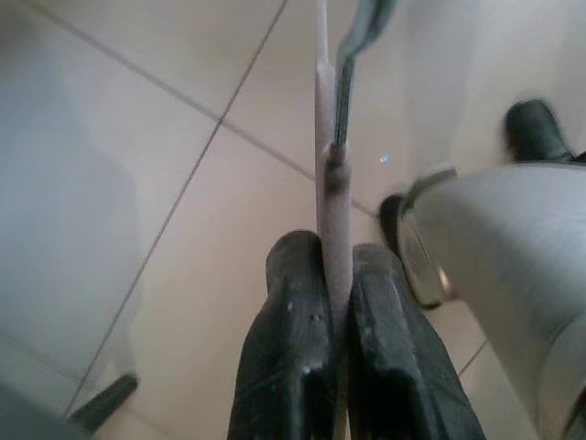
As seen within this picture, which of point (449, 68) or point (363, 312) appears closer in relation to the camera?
point (363, 312)

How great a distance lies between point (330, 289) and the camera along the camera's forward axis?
0.233 feet

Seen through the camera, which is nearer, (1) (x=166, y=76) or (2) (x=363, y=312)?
(2) (x=363, y=312)

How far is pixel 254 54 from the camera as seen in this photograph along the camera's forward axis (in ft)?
1.903

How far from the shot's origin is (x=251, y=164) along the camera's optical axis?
61.3cm

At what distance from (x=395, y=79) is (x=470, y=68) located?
0.113 metres

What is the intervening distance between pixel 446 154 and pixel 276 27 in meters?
0.326

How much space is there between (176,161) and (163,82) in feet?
0.422

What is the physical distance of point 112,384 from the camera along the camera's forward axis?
664 mm

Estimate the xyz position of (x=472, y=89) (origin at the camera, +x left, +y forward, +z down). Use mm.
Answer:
(-265, 566, -197)

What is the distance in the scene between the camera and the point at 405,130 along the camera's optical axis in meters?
0.582

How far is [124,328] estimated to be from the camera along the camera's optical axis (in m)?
0.702

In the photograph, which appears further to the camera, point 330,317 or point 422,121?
point 422,121

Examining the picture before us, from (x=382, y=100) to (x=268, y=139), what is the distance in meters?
0.187

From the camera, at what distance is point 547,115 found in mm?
547

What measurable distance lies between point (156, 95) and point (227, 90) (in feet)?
0.406

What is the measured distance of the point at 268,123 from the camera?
59.6cm

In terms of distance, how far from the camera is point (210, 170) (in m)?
0.624

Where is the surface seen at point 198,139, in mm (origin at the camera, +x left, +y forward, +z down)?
(164, 618, -131)

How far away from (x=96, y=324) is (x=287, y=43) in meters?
0.613

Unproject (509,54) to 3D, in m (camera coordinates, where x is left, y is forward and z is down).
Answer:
(-0.315, 0.554, -0.245)
